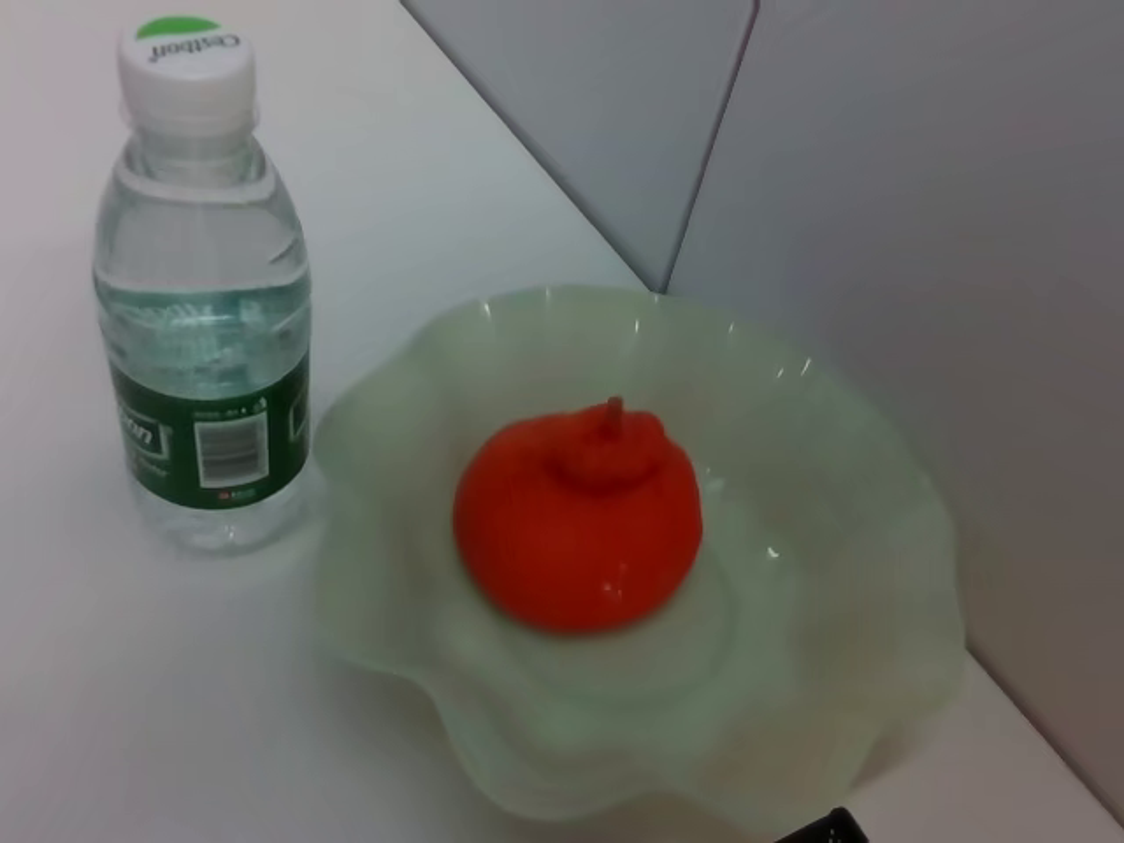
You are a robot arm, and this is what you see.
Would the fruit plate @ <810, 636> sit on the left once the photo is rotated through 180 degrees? yes
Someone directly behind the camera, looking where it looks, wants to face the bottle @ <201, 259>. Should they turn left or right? left
